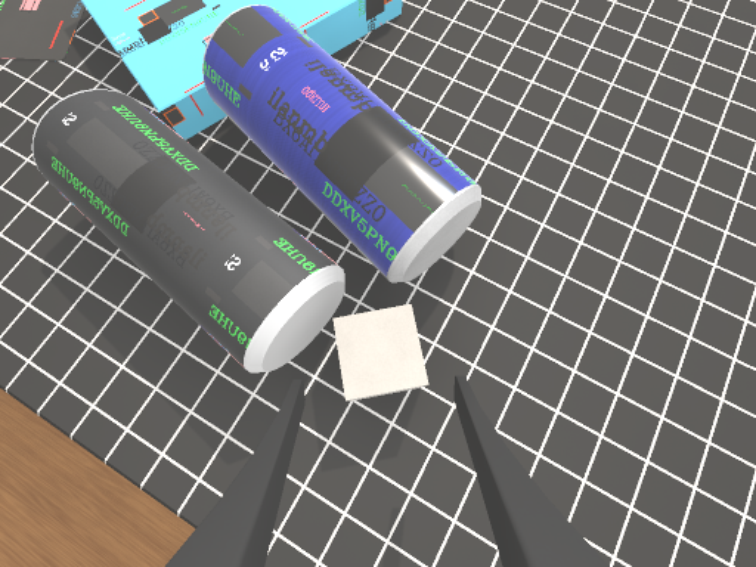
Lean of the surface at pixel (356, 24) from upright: 0 degrees
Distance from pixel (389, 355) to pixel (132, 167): 118 millimeters
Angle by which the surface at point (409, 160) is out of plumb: 80 degrees
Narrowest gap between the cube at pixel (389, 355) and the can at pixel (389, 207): 12 millimeters
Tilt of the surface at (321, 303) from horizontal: 90 degrees
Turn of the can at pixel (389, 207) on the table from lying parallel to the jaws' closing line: 49 degrees
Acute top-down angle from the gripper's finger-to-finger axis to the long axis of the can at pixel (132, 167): 41 degrees
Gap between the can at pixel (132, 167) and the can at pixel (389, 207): 11 millimeters
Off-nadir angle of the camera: 17 degrees
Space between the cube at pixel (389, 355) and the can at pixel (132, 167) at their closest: 7 millimeters
